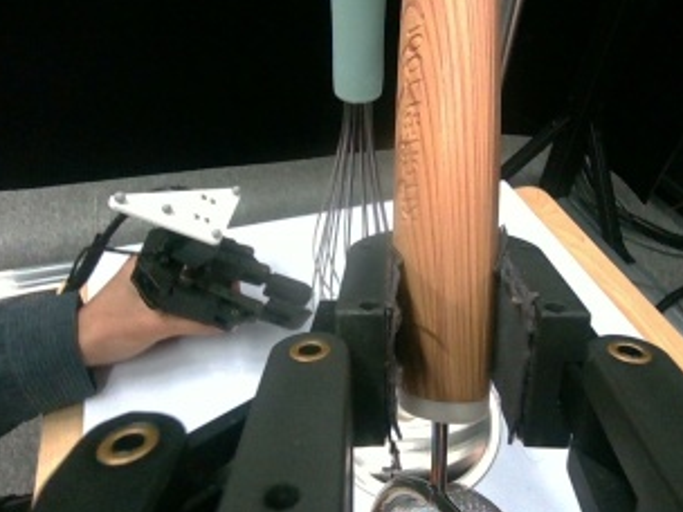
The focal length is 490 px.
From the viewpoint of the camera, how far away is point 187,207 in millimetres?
351

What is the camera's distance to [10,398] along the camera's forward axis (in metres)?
0.390

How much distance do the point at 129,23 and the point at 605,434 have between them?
1.303 metres

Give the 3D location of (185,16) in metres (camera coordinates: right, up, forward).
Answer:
(-0.354, 0.549, 1.155)

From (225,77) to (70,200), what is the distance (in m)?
0.683

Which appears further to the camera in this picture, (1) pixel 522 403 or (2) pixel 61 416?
(2) pixel 61 416

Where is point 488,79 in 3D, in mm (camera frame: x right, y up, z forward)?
(28, 34, 91)

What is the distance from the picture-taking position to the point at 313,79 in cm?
135.7

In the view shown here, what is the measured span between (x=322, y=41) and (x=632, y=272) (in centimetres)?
110.8

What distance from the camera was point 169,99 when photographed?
1.291m

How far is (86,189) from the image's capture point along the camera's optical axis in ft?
5.362

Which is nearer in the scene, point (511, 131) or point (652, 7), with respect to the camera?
point (652, 7)

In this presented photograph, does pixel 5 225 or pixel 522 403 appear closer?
pixel 522 403

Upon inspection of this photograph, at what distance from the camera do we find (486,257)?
0.305 ft

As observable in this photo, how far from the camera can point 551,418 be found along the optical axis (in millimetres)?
77

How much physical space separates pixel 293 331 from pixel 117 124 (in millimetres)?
1074

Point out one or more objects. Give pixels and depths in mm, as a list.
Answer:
- wooden handle (445, 187): 91 mm

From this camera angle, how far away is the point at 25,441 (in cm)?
110.4
